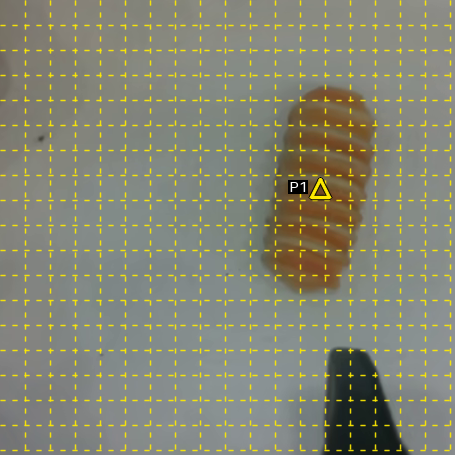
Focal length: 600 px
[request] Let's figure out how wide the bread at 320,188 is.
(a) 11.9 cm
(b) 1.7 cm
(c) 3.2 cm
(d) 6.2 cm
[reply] d
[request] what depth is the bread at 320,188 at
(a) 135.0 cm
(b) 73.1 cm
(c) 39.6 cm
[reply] c
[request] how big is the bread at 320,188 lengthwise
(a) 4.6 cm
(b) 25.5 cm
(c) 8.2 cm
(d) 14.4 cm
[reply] d
